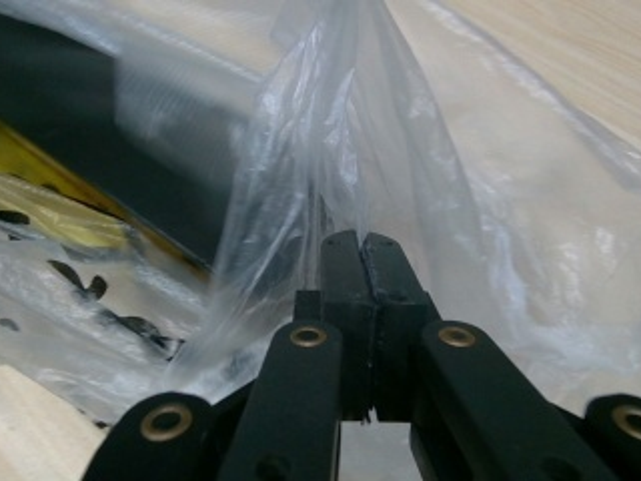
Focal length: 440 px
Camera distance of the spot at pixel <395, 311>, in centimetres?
7.6 cm.
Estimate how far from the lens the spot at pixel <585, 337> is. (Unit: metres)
0.163 m.
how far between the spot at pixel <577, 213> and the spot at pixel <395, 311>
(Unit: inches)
5.6 in.
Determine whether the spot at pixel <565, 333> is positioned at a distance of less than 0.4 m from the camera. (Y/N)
Y.
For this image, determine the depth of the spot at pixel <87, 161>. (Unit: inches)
5.9 in.
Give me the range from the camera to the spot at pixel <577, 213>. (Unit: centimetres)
18.0 cm.
